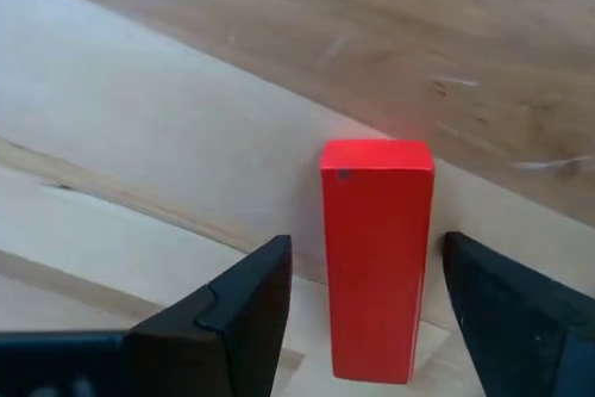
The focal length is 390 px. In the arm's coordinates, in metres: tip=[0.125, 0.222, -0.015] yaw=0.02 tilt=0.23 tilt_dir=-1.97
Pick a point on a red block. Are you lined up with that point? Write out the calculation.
Red block: at (379, 265)
Where the gripper would land: (374, 247)
Gap right in the picture ≈ 0.000 m
Gap up in the picture ≈ 0.009 m (measured parallel to the ground, though from here the point appears below the landing spot)
Picture right, in the arm's axes = (cos(yaw), sin(yaw)) = (cos(0.02), sin(0.02)) = (1.000, 0.020)
Picture up, in the arm's axes = (-sin(yaw), cos(yaw)) = (-0.020, 1.000)
Move = gap right * picture right + gap up * picture up = 0.000 * (1.000, 0.020) + 0.009 * (-0.020, 1.000) = (0.000, 0.009) m
Target = tip + move = (0.125, 0.222) + (0.000, 0.009) = (0.125, 0.231) m
Length of the move = sqrt(0.000^2 + 0.009^2) = 0.009 m
Lined up (within 0.02 m)? 0.009 < 0.02, so yes
